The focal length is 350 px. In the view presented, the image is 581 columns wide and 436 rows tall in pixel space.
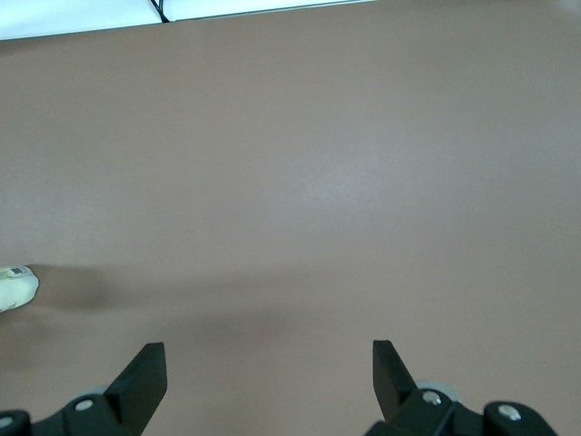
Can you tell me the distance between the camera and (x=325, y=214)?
62.1 centimetres

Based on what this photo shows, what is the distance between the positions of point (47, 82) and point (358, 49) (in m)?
0.569

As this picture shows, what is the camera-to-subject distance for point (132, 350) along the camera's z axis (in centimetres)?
62.6

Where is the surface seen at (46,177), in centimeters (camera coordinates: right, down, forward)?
(-44.9, -7.6, 63.5)

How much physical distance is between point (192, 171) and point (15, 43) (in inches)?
16.05

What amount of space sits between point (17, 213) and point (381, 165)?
66.5cm

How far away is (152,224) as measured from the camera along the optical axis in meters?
0.629

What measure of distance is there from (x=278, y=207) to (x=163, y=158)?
8.82 inches

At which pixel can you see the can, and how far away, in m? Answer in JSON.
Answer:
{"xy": [15, 286], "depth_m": 0.577}

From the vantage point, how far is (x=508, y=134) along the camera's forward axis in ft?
2.013

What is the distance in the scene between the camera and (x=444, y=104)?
618 mm

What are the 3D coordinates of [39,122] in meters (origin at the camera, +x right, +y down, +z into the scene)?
(-0.464, -0.178, 0.637)

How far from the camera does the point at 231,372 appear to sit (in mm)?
622

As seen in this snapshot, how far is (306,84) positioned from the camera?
2.050 ft

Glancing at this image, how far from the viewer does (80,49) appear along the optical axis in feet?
2.092
